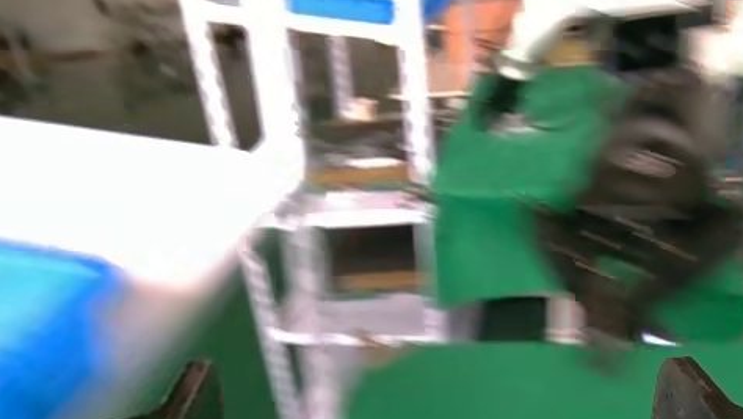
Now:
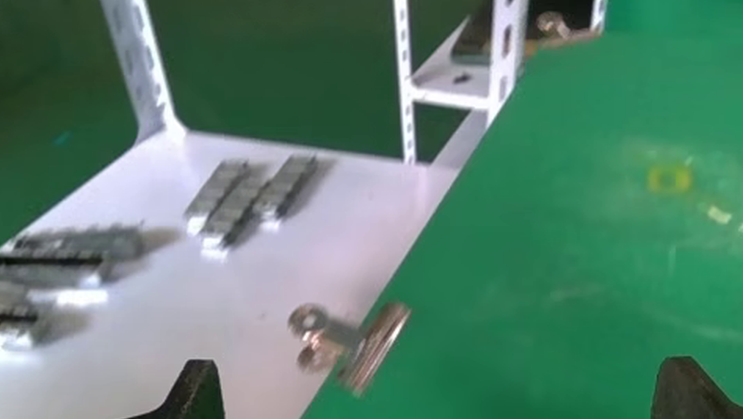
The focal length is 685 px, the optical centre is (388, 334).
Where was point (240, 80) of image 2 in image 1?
hidden
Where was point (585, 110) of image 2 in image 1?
out of view
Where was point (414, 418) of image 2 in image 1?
out of view
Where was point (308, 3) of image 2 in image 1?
hidden
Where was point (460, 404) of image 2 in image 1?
out of view
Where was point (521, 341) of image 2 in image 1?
out of view
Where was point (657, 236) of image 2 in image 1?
out of view
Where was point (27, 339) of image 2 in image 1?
out of view
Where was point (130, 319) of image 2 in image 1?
out of view
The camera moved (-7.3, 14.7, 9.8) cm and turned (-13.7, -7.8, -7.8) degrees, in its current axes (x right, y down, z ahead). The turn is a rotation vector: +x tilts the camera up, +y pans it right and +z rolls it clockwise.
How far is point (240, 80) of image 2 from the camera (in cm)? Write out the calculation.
Same point in image 1: hidden, so can't triangulate
Depth ≈ 259.3 cm
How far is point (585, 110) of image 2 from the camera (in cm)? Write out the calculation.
Same point in image 1: out of view, so can't triangulate
Depth ≈ 60.3 cm
